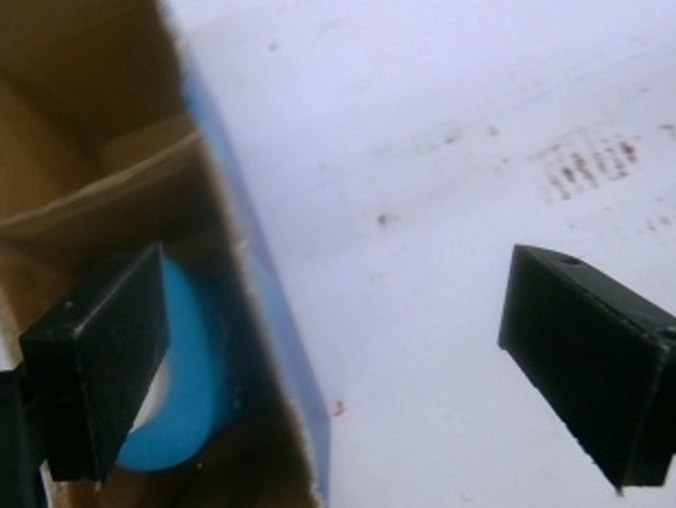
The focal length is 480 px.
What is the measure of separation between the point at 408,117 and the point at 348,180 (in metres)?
0.064

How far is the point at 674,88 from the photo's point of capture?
0.362 m

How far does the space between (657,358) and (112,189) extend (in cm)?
17.5

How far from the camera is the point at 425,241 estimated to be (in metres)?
0.344

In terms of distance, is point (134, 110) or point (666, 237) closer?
point (134, 110)

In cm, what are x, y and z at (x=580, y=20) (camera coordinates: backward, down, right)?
(-36.6, -17.1, 17.6)

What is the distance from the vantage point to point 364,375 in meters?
0.332

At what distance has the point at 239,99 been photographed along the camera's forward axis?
1.153 ft

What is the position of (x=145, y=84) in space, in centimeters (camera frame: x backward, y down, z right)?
(-29.2, -10.9, -12.3)

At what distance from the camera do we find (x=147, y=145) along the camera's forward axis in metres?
0.340

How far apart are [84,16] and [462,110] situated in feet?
0.830

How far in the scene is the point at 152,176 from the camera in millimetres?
183

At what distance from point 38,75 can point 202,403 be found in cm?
20.6

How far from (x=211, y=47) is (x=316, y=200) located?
0.145m

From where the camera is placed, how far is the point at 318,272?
0.339 m

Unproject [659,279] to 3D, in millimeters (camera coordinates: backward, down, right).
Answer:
(-347, 17, 219)

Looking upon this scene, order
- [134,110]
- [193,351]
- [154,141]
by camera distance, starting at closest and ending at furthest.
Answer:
1. [193,351]
2. [134,110]
3. [154,141]

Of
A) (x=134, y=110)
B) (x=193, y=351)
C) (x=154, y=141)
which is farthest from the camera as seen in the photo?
(x=154, y=141)

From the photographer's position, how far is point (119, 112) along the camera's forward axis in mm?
310

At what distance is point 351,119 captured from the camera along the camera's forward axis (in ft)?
1.156

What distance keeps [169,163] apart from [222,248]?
0.133m

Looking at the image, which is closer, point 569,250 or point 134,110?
point 134,110

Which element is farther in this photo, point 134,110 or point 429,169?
point 429,169
